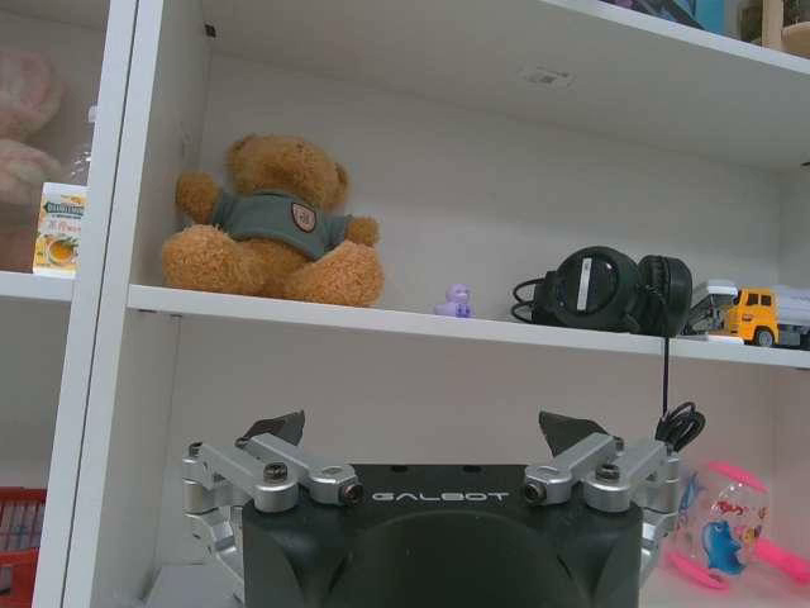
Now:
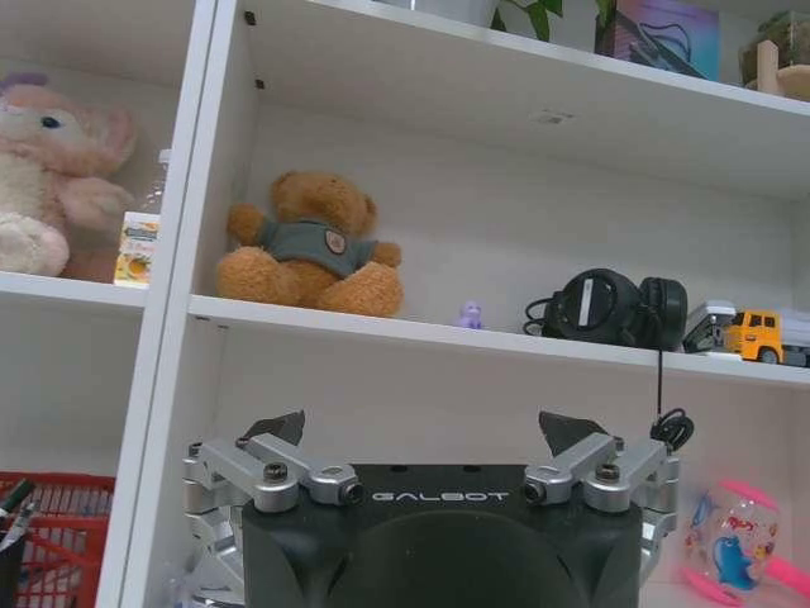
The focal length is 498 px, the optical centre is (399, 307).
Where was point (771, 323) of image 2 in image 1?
[767, 302]
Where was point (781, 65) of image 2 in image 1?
[786, 22]
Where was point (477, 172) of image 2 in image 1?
[459, 138]
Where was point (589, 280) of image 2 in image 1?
[587, 260]
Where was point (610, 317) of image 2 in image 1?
[612, 301]
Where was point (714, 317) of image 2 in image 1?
[714, 297]
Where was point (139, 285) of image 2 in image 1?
[65, 274]
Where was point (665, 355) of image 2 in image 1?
[671, 342]
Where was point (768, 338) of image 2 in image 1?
[764, 318]
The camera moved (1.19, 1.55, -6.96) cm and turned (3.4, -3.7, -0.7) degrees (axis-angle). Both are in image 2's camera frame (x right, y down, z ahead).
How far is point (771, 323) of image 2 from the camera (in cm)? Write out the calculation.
In image 1: (767, 302)
Lens distortion: small
With the camera's turn undone = (767, 302) rotated by (-3.4, 3.7, 0.7) degrees = (820, 337)
Parallax in x = 820 − 771 = 49 px
Pixels from centre = 820 − 399 = 421 px
Depth = (focal length × move right − pixels from centre × move ahead) ÷ parallax = (498 × 1.19 − 421 × (-6.96)) ÷ 49 = (592.62 − (-2930.16)) ÷ 49 = 3522.78 ÷ 49 = 71.9 cm
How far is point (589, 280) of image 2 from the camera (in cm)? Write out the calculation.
In image 1: (587, 260)
Lens distortion: small
With the camera's turn undone = (587, 260) rotated by (-3.4, 3.7, 0.7) degrees = (624, 291)
Parallax in x = 624 − 589 = 35 px
Pixels from centre = 624 − 399 = 225 px
Depth = (focal length × move right − pixels from centre × move ahead) ÷ parallax = (498 × 1.19 − 225 × (-6.96)) ÷ 35 = (592.62 − (-1566)) ÷ 35 = 2158.62 ÷ 35 = 61.7 cm
